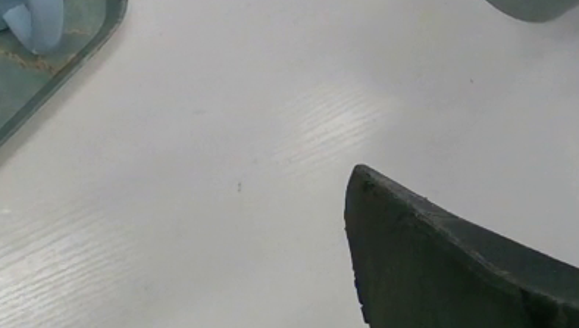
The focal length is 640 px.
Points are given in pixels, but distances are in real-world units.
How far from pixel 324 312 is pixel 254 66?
150mm

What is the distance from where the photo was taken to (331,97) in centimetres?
41.2

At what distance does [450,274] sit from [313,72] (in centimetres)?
32.5

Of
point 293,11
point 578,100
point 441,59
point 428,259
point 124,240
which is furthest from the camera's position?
point 578,100

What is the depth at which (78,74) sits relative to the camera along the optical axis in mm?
355

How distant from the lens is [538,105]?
469 millimetres

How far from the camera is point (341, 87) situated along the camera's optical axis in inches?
16.41

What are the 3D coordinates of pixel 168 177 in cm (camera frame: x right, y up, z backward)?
(-6.9, -0.8, -35.6)

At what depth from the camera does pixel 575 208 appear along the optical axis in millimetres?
450

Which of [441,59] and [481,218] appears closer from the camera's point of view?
[481,218]

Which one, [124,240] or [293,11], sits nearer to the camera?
[124,240]

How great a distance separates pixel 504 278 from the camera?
0.088m

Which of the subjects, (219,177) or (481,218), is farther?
(481,218)

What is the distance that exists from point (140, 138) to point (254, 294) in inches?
4.18

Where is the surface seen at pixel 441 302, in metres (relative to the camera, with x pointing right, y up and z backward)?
(0.021, -0.020, -0.100)

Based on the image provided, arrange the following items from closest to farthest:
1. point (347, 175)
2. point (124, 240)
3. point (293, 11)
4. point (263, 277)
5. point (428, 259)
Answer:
point (428, 259) → point (124, 240) → point (263, 277) → point (347, 175) → point (293, 11)

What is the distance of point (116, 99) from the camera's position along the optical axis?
359 mm

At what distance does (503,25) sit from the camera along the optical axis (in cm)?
48.4

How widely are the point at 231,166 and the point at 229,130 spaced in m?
0.023

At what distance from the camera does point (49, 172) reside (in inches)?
13.06

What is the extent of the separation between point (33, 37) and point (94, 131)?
0.215ft

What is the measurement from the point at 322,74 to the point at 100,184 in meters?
0.160

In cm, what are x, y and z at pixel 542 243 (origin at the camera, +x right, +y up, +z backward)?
(15.3, -4.7, -43.2)
